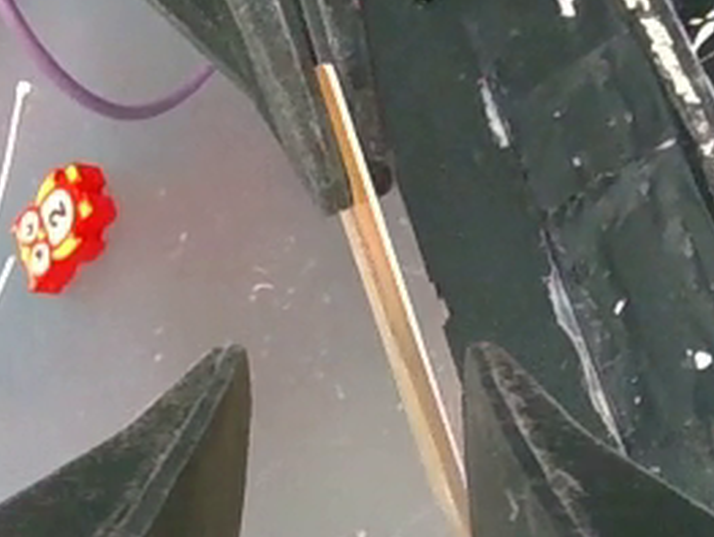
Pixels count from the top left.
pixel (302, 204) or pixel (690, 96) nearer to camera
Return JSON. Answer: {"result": "pixel (690, 96)"}
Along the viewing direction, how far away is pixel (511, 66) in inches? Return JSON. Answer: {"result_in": 17.0}
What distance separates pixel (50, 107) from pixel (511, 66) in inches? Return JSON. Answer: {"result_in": 13.0}
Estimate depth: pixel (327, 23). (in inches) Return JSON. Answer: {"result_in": 6.2}
